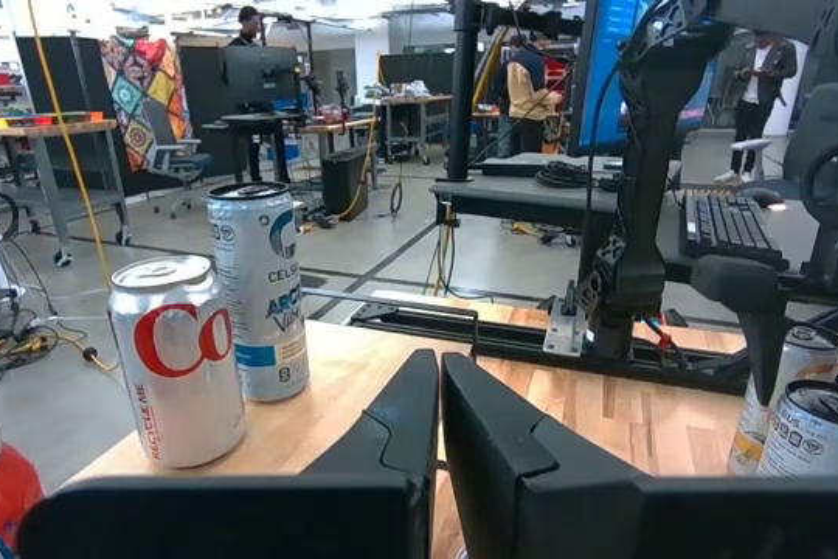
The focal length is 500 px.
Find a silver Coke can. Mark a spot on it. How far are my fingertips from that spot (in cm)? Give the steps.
Where the fingertips would meet: pixel (439, 372), depth ≈ 11.0 cm
Silver Coke can: pixel (177, 381), depth ≈ 28.0 cm
Ahead = object depth - fingertip depth = 28.0 - 11.0 = 17.0 cm
Right of the fingertips ≈ -13.0 cm
Down from the fingertips ≈ 3.5 cm
Total distance = √(ahead² + right² + down²) = √(17.0² + (-13.0)² + 3.5²) = 21.7 cm
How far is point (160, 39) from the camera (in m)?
4.847
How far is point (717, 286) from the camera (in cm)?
33.8
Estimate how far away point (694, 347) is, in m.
0.702
